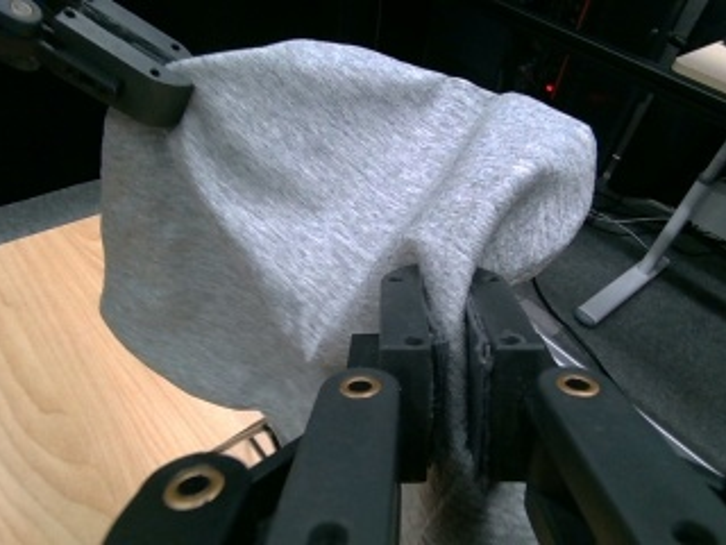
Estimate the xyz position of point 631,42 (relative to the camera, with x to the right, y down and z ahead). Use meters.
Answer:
(0.778, -0.666, 1.363)

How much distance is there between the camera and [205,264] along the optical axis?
20.0cm

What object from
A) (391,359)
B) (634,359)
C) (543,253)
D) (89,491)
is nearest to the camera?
(391,359)

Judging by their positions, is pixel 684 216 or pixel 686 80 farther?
pixel 684 216

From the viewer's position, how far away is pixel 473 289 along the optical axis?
0.329ft

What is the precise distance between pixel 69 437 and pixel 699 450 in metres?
1.35

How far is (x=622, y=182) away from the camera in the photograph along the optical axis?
1.86 m

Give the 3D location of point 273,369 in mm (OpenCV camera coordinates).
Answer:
(-33, 36, 189)

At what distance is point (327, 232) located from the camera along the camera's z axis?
172 millimetres

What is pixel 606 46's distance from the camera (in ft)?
3.10

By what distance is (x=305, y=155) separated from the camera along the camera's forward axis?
0.18 m

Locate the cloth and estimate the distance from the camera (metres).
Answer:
(305,194), 0.181 metres

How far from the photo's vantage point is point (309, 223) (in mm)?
176

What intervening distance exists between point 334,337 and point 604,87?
1800mm

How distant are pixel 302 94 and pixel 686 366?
1.54 metres

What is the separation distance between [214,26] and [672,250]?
169.4cm

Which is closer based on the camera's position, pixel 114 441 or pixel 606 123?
pixel 114 441

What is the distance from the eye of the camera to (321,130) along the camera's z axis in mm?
183
